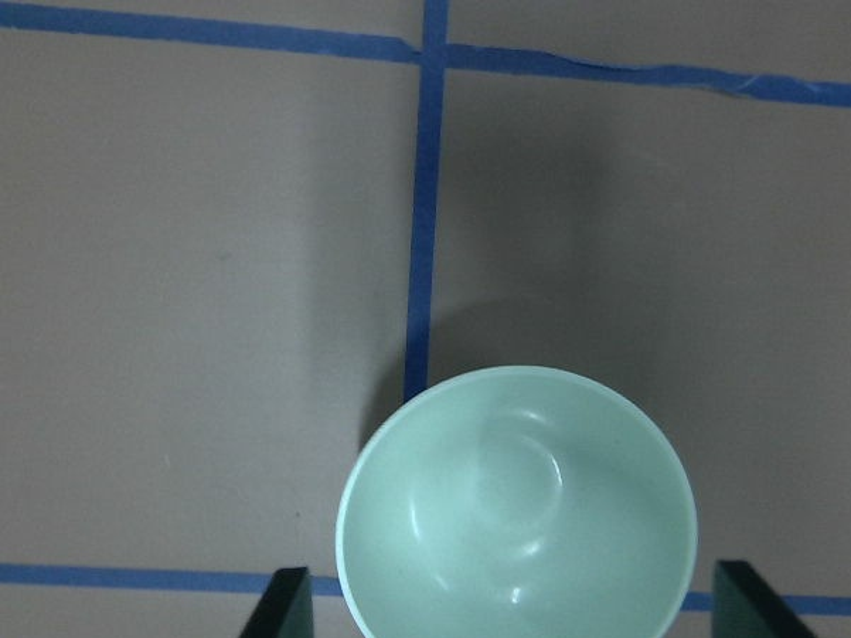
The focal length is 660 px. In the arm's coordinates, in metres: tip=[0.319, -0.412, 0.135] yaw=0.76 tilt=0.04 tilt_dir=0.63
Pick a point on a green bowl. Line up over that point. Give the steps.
Green bowl: at (517, 532)
Where the gripper would land: (474, 438)
Gap right in the picture ≈ 0.019 m
Gap up in the picture ≈ -0.044 m
Picture right, in the arm's axes = (cos(yaw), sin(yaw)) = (cos(0.76), sin(0.76)) = (0.725, 0.689)
Picture up, in the arm's axes = (-sin(yaw), cos(yaw)) = (-0.689, 0.725)
Move = gap right × picture right + gap up × picture up = 0.019 × (0.725, 0.689) + (-0.044) × (-0.689, 0.725) = (0.044, -0.019) m
Target = tip + move = (0.319, -0.412) + (0.044, -0.019) = (0.363, -0.431) m
Distance to move = √(0.044² + (-0.019)²) = 0.048 m
Lined up already (within 0.02 m)? 0.048 ≥ 0.02, so no
